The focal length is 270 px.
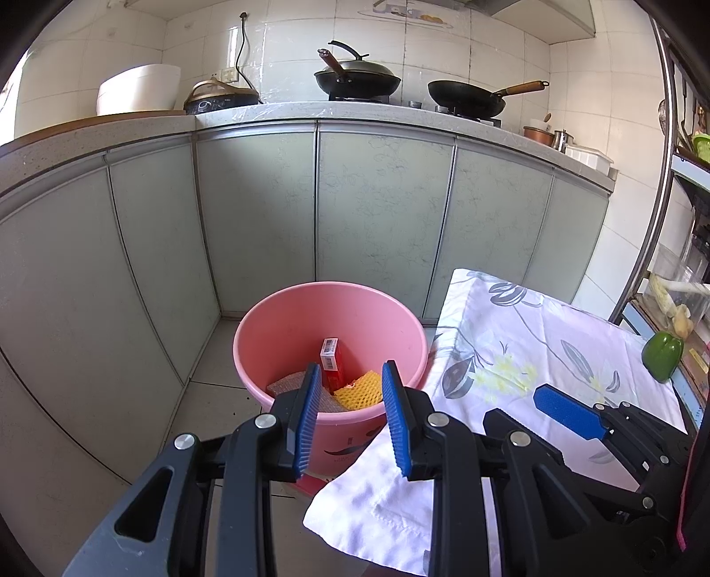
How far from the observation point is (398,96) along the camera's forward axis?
1.000 meters

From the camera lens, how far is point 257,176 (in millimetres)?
709

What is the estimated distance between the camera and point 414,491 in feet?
0.580

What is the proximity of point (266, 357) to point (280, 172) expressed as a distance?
574 millimetres

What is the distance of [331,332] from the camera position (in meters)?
0.441

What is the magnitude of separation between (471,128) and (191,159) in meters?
0.827

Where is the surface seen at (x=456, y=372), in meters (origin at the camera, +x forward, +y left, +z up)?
(0.284, -0.116, -0.079)

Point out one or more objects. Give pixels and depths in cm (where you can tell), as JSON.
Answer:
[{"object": "metal rack", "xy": [666, 178]}, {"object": "red box", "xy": [331, 362], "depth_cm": 42.0}, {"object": "green pepper", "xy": [662, 355]}, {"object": "yellow foam net", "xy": [362, 391]}, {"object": "pink bucket", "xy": [284, 320], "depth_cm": 38.9}]

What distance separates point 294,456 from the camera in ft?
0.224

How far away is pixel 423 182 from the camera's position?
0.734 metres

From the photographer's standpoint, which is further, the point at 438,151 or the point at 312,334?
the point at 438,151

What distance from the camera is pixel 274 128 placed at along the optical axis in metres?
0.627

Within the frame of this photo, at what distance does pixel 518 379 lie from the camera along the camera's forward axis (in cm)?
28.1

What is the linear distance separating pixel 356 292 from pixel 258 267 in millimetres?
592

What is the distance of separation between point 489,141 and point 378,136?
0.340 meters

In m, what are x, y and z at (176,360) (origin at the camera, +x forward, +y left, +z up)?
(0.662, 0.513, -0.167)

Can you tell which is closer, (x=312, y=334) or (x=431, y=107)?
(x=312, y=334)

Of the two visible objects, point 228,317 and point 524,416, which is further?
point 228,317
